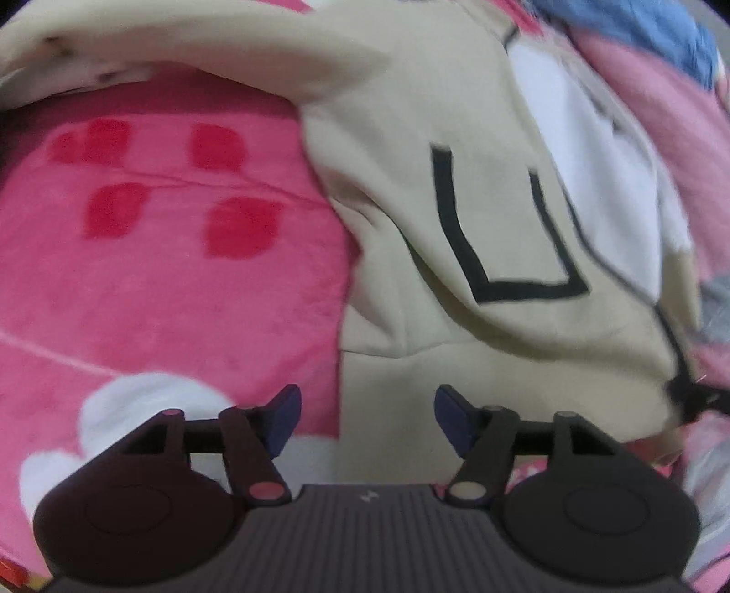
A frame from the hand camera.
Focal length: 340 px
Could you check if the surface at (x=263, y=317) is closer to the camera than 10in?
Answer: Yes
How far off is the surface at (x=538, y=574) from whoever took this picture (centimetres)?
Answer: Around 4cm
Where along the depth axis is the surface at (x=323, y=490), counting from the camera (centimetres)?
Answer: Around 6cm
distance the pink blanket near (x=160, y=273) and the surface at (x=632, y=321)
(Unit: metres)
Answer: Around 0.37m
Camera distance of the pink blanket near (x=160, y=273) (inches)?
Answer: Around 7in
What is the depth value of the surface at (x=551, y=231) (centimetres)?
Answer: Around 24cm
